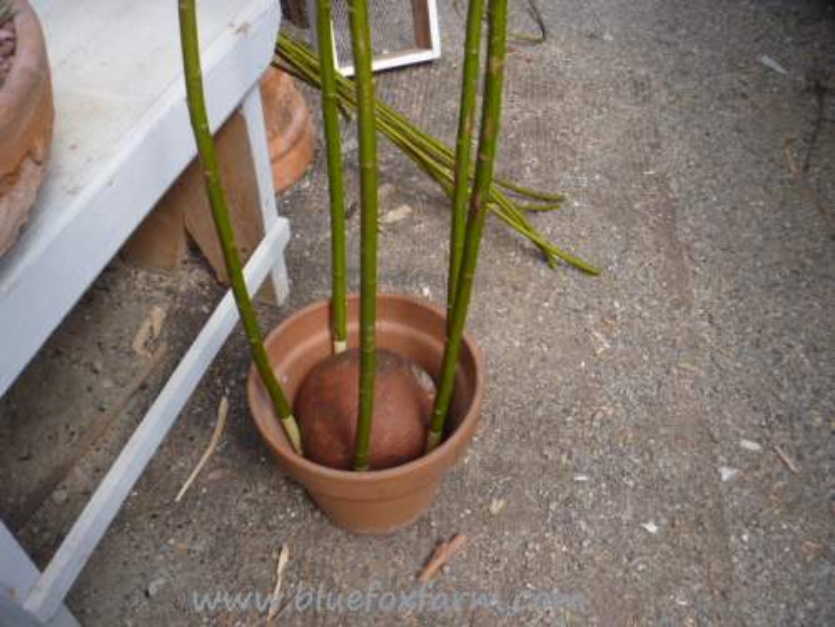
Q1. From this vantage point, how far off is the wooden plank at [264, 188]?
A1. 153.5 cm

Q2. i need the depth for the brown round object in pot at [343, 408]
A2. 130.9 cm

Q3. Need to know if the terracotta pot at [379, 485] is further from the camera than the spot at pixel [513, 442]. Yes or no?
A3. No

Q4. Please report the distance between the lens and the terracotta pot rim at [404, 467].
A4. 125.7 cm

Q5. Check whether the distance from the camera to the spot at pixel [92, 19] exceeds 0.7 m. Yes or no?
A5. Yes

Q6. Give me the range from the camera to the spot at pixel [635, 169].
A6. 196.5 cm

